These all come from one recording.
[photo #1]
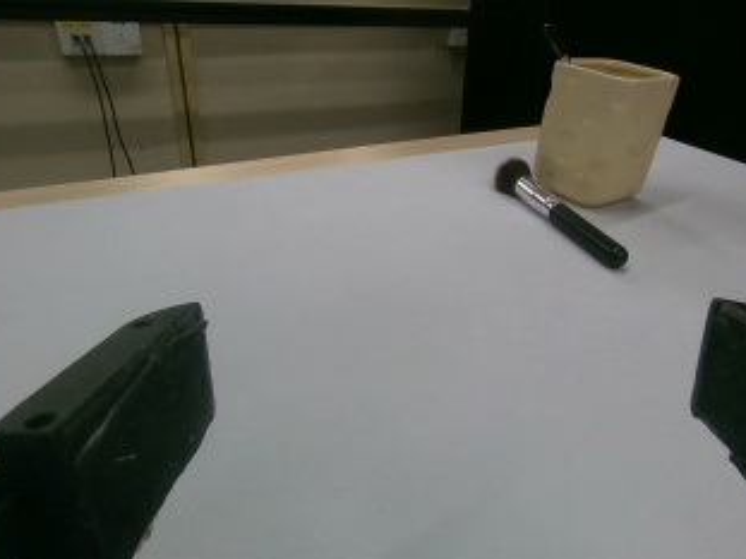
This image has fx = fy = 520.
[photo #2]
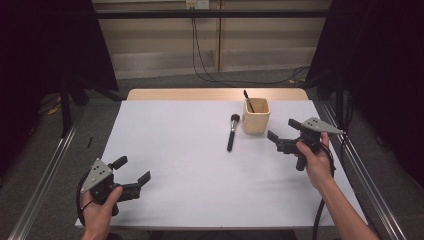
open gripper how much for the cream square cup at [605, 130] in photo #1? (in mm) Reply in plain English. Edge to edge, the cream square cup at [605, 130] in photo #1 spans 99 mm.
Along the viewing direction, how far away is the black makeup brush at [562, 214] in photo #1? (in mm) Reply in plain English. The distance between the lens and the black makeup brush at [562, 214] in photo #1 is 405 mm.
